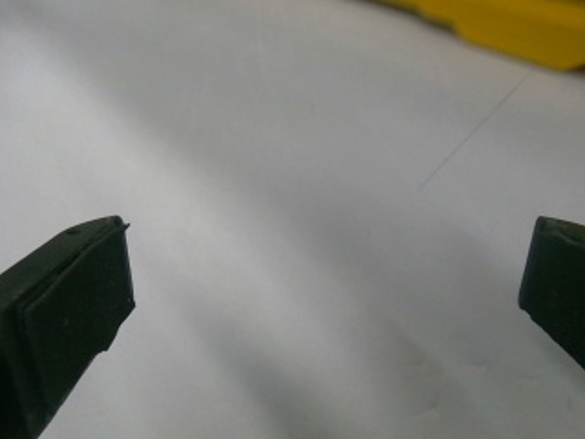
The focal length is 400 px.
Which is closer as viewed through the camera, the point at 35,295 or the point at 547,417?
the point at 35,295

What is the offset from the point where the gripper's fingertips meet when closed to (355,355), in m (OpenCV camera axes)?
(0.012, 0.035, 0.015)

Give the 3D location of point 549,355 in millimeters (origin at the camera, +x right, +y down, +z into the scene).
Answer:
(77, 41, 118)

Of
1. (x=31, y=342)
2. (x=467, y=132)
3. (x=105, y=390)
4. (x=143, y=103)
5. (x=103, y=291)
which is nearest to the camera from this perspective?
(x=31, y=342)

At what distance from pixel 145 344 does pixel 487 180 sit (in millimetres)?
143

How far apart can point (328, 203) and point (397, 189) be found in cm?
2.9

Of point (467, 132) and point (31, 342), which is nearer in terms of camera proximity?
point (31, 342)

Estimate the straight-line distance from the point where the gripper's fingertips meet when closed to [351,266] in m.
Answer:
0.036

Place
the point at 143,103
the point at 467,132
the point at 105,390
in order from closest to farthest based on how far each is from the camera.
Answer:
the point at 105,390, the point at 467,132, the point at 143,103

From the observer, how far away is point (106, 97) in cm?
22.5

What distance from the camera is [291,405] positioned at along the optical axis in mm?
121

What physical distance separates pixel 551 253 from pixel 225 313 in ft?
0.334

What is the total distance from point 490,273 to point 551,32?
116mm

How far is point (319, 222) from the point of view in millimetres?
157

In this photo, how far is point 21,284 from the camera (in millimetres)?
63

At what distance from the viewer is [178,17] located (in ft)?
0.869

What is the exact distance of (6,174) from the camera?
0.200m

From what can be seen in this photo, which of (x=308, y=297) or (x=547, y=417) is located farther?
(x=308, y=297)

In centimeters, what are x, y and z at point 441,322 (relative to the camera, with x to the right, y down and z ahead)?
(4.8, 3.4, 12.9)

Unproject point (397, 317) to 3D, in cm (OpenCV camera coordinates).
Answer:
(3.5, 3.3, 13.2)

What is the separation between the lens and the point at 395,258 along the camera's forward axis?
0.144 m

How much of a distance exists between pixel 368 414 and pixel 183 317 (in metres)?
0.070

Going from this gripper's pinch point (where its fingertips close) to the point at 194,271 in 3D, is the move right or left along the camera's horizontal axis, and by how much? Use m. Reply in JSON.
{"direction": "left", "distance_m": 0.046}

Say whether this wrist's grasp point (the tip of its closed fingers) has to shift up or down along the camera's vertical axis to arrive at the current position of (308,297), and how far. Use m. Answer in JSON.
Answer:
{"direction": "down", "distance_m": 0.019}

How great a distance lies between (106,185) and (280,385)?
0.124m

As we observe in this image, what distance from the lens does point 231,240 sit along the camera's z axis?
0.158 m

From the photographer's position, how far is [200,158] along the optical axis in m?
0.187
